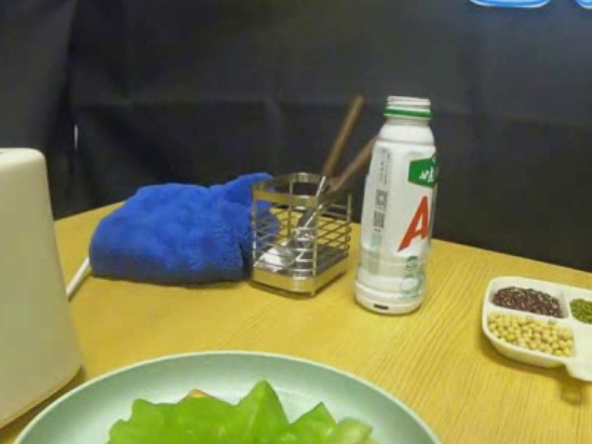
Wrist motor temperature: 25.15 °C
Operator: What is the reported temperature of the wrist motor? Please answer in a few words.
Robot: 25.15 °C
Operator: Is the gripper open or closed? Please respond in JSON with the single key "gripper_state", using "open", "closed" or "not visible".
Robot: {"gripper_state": "not visible"}
Operator: I'd like the distance from the camera to the white bottle @ (x=397, y=210).
Robot: 37.9 centimetres.
Operator: Compare the depth of point (x=119, y=394) and point (x=188, y=265); which is closer to the camera?
Robot: Point (x=119, y=394).
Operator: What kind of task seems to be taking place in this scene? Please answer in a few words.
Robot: Possibly food preparation
Operator: Quick check: how far is point (x=119, y=394) from the white bottle @ (x=397, y=210)?
Robot: 25.6 centimetres.
Operator: How far are the blue cloth @ (x=176, y=233) and point (x=354, y=166) from each other?
Robot: 18.3 centimetres.
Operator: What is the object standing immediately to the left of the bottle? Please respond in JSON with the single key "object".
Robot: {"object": "metal utensil holder"}
